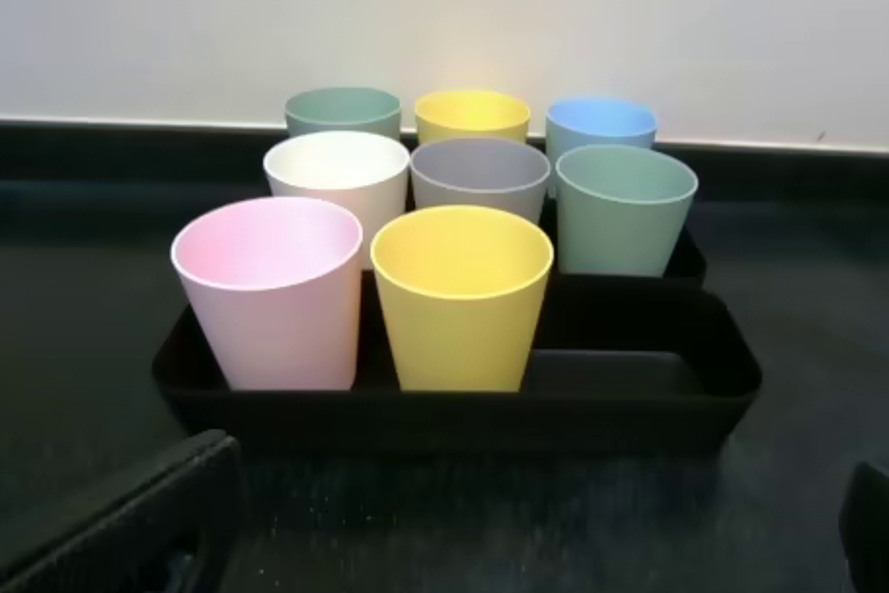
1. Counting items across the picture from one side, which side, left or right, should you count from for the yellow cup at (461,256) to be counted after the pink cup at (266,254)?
Left.
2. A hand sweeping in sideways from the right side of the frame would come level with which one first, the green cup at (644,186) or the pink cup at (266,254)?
The green cup.
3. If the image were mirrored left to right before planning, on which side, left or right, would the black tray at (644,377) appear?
Left.
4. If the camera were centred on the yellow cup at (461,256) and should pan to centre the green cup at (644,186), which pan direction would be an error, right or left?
Left.
